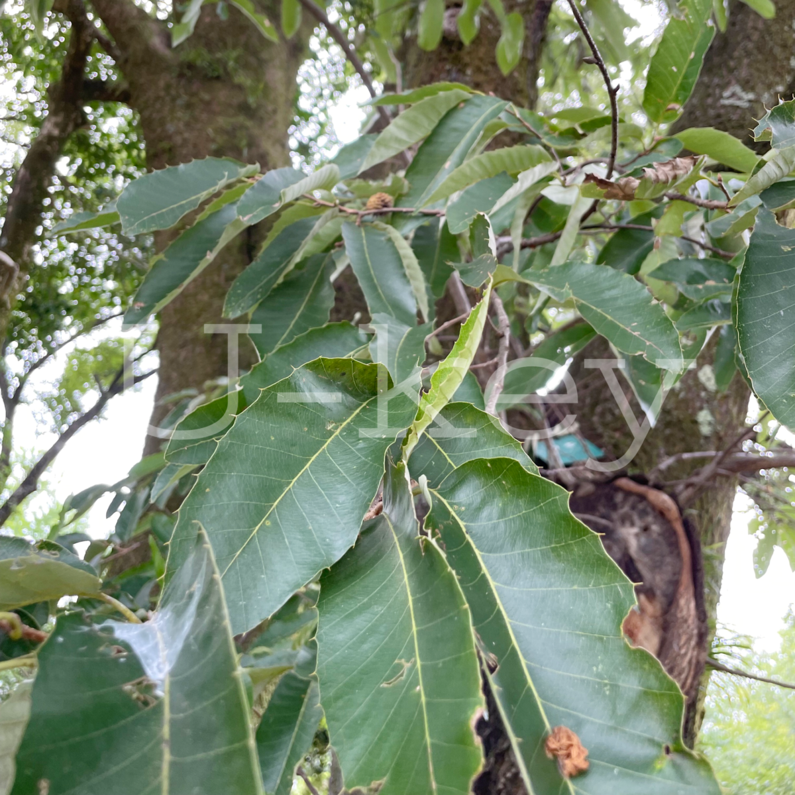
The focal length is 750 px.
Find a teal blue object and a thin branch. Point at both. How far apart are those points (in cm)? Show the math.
Teal blue object: pixel (568, 450), depth: about 91.7 cm
Thin branch: pixel (500, 352), depth: about 54.9 cm
Difference across the image: about 16.6 cm
Depth difference = 91.7 - 54.9 = 36.8 cm
Straight-line distance = sqrt(difference across the image^2 + depth difference^2) = sqrt(16.6^2 + 36.8^2) = 40.4 cm
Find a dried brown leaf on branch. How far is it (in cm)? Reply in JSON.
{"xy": [649, 175], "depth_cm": 58.5}
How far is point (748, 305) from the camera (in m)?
0.465
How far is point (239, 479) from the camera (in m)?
0.402
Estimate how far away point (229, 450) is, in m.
0.404
